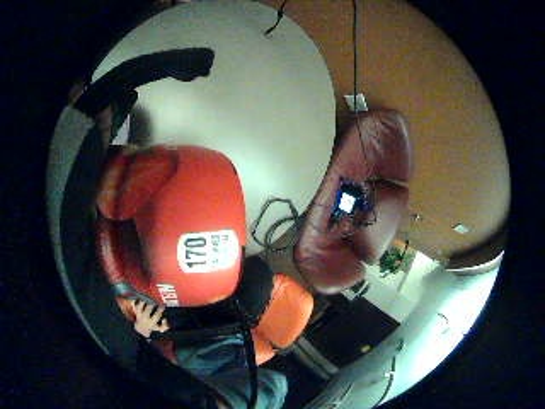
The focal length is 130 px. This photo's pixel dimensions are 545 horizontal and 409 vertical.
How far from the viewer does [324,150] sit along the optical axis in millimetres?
453

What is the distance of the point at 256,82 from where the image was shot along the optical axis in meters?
0.246

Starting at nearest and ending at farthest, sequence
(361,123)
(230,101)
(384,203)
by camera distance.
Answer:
(230,101) → (361,123) → (384,203)

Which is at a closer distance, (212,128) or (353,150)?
(212,128)

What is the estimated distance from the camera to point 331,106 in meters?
0.392

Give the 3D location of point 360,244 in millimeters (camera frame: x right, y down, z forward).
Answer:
(639, 364, 839)

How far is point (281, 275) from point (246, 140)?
561 mm

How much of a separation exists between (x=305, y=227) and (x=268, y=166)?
31.1 cm

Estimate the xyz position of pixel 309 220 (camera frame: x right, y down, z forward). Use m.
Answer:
(0.136, 0.099, 0.524)

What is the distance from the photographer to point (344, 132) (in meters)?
0.514

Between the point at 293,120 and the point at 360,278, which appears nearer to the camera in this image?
the point at 293,120

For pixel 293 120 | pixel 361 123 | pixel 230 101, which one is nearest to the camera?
pixel 230 101

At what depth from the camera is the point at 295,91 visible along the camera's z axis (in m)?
0.304

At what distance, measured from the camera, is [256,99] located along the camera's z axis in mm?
265

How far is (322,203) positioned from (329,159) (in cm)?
18.8

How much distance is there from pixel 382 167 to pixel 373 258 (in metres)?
0.675

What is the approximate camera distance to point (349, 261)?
647mm

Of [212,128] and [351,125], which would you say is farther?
[351,125]

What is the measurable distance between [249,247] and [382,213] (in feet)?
3.147

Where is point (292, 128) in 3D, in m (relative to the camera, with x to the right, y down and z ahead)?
(0.045, -0.201, 0.348)

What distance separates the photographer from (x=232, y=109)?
250mm

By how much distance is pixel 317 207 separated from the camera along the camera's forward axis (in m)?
0.524

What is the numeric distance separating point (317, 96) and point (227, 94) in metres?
0.294
